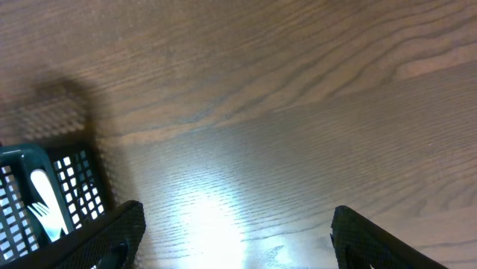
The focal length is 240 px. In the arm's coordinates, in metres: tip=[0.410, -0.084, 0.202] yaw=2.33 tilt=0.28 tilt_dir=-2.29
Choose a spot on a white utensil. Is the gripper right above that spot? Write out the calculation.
White utensil: pixel (39, 176)
Spot straight below the gripper: (242, 136)
Offset right in the image ≈ -0.269 m
Offset up in the image ≈ -0.054 m
Image right, in the arm's axes = (cos(yaw), sin(yaw)) = (cos(2.33), sin(2.33)) = (-0.688, 0.725)
Image up, in the arm's axes = (-sin(yaw), cos(yaw)) = (-0.725, -0.688)
Move = offset right * image right + offset up * image up = -0.269 * (-0.688, 0.725) + (-0.054) * (-0.725, -0.688) = (0.224, -0.158) m
Target = tip + move = (0.410, -0.084) + (0.224, -0.158) = (0.634, -0.242) m
Distance to move = sqrt(0.224^2 + (-0.158)^2) = 0.274 m
Lined up (within 0.02 m)? 0.274 >= 0.02, so no
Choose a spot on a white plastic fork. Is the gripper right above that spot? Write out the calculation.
White plastic fork: pixel (47, 217)
Spot straight below the gripper: (242, 136)
Offset right in the image ≈ -0.263 m
Offset up in the image ≈ -0.112 m
Image right, in the arm's axes = (cos(yaw), sin(yaw)) = (cos(2.33), sin(2.33)) = (-0.688, 0.725)
Image up, in the arm's axes = (-sin(yaw), cos(yaw)) = (-0.725, -0.688)
Move = offset right * image right + offset up * image up = -0.263 * (-0.688, 0.725) + (-0.112) * (-0.725, -0.688) = (0.262, -0.114) m
Target = tip + move = (0.410, -0.084) + (0.262, -0.114) = (0.672, -0.198) m
Distance to move = sqrt(0.262^2 + (-0.114)^2) = 0.286 m
Lined up (within 0.02 m)? 0.286 >= 0.02, so no
